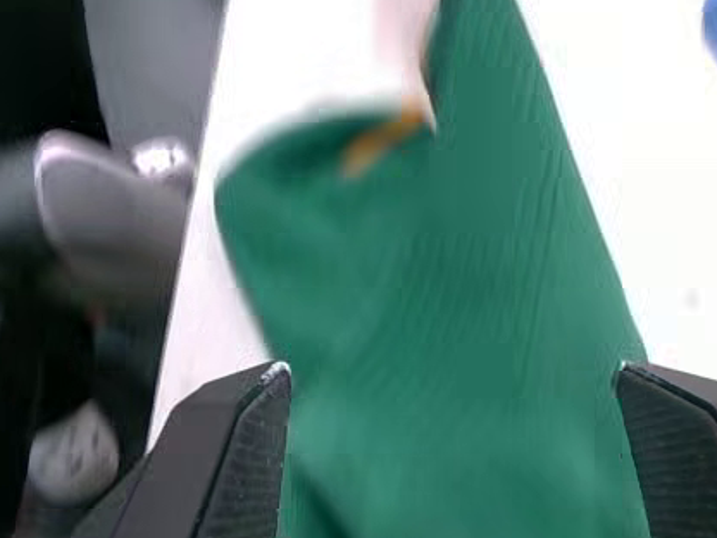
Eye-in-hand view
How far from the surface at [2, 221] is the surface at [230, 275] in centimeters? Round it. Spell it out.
twenty-three centimetres
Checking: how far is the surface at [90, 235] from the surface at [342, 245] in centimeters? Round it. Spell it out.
twenty-five centimetres
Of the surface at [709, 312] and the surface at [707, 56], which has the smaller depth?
the surface at [709, 312]
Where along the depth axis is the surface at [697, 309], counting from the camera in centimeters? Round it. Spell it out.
twenty centimetres
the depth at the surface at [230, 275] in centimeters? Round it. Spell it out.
twenty-two centimetres
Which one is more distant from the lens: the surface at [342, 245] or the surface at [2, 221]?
the surface at [2, 221]
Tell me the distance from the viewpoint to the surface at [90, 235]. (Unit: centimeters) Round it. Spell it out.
forty centimetres
